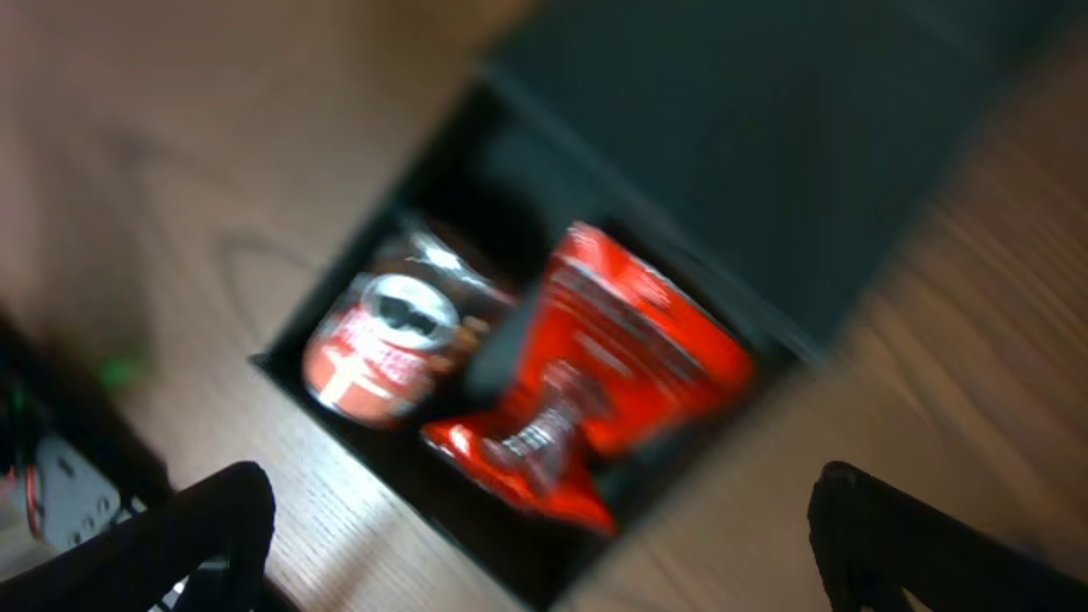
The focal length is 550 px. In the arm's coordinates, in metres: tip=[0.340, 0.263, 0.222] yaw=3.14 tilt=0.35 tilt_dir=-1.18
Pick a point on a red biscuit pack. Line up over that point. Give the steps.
Red biscuit pack: at (633, 364)
Where the gripper would land: (592, 329)
Error right in the image ≈ 0.022 m
Error up in the image ≈ -0.017 m
Image right, in the arm's axes = (cos(yaw), sin(yaw)) = (cos(3.14), sin(3.14)) = (-1.000, 0.002)
Image up, in the arm's axes = (-sin(yaw), cos(yaw)) = (-0.002, -1.000)
Move = error right * image right + error up * image up = 0.022 * (-1.000, 0.002) + (-0.017) * (-0.002, -1.000) = (-0.022, 0.017) m
Goal = tip + move = (0.340, 0.263) + (-0.022, 0.017) = (0.318, 0.280) m
Length of the move = sqrt((-0.022)^2 + 0.017^2) = 0.028 m
Lined up before moving (within 0.02 m)? 0.028 >= 0.02, so no
